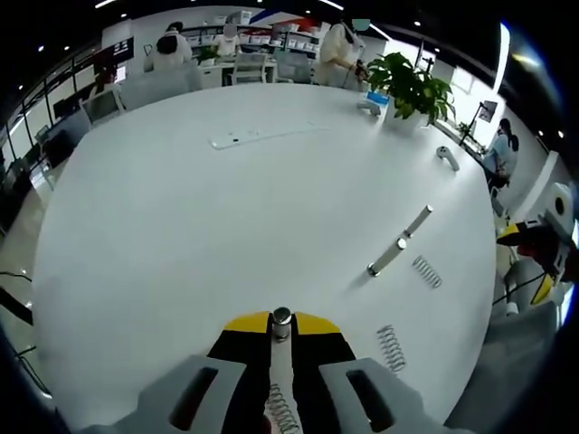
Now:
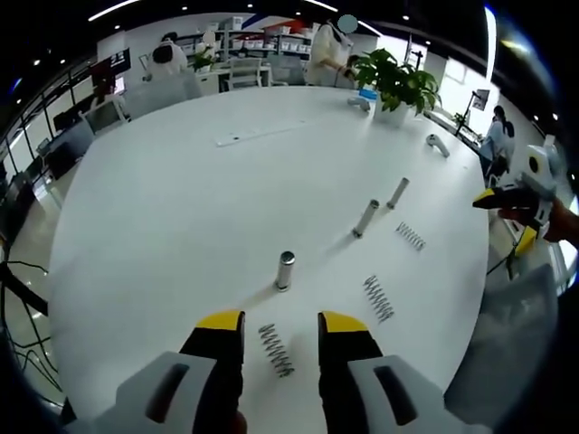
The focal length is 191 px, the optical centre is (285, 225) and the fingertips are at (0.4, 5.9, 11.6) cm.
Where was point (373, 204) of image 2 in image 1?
[399, 245]
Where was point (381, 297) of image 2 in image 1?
[394, 347]
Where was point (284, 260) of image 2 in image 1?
[279, 320]
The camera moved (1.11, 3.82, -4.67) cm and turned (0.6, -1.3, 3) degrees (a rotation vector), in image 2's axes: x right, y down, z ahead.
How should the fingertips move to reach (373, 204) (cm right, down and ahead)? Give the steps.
In image 1: (399, 245)
Lens distortion: too large to triangulate
Estimated depth: about 19.9 cm
Right of the camera: about 10.0 cm
Down from the camera: about -2.3 cm
From the fingertips = (right, down, depth) - fingertips = (10.0, -2.3, 19.9) - (0.4, 5.9, 11.6) = (9.6, -8.2, 8.3) cm
Between the fingers? no
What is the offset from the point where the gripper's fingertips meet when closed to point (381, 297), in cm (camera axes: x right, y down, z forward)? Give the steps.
In image 1: (394, 347)
Lens distortion: too large to triangulate
Estimated depth: about 18.7 cm
Right of the camera: about 11.0 cm
Down from the camera: about 8.3 cm
From the fingertips = (right, down, depth) - fingertips = (11.0, 8.3, 18.7) - (0.4, 5.9, 11.6) = (10.6, 2.4, 7.1) cm
Between the fingers? no
